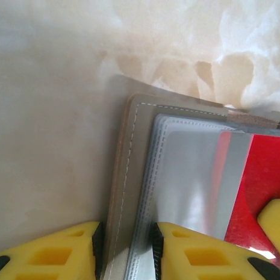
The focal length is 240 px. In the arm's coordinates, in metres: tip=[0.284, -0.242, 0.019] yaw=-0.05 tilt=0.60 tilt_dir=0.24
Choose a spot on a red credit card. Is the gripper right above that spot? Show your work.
Red credit card: pixel (278, 177)
Spot straight below the gripper: (128, 233)
Gap right in the image: about 0.076 m
Gap up in the image: about 0.012 m
Image right, in the arm's axes = (cos(yaw), sin(yaw)) = (cos(-0.05), sin(-0.05)) = (0.999, -0.050)
Image up, in the arm's axes = (-sin(yaw), cos(yaw)) = (0.050, 0.999)
Move = gap right * image right + gap up * image up = 0.076 * (0.999, -0.050) + 0.012 * (0.050, 0.999) = (0.077, 0.008) m
New position = tip + move = (0.284, -0.242) + (0.077, 0.008) = (0.361, -0.234) m
Length of the move = sqrt(0.077^2 + 0.008^2) = 0.077 m
Lined up (within 0.02 m)? 0.077 >= 0.02, so no
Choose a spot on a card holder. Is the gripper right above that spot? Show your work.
Card holder: pixel (136, 180)
Spot straight below the gripper: (128, 233)
Gap right in the image: about 0.002 m
Gap up in the image: about 0.022 m
Image right, in the arm's axes = (cos(yaw), sin(yaw)) = (cos(-0.05), sin(-0.05)) = (0.999, -0.050)
Image up, in the arm's axes = (-sin(yaw), cos(yaw)) = (0.050, 0.999)
Move = gap right * image right + gap up * image up = 0.002 * (0.999, -0.050) + 0.022 * (0.050, 0.999) = (0.003, 0.022) m
New position = tip + move = (0.284, -0.242) + (0.003, 0.022) = (0.287, -0.220) m
Length of the move = sqrt(0.003^2 + 0.022^2) = 0.022 m
Lined up (within 0.02 m)? 0.022 >= 0.02, so no
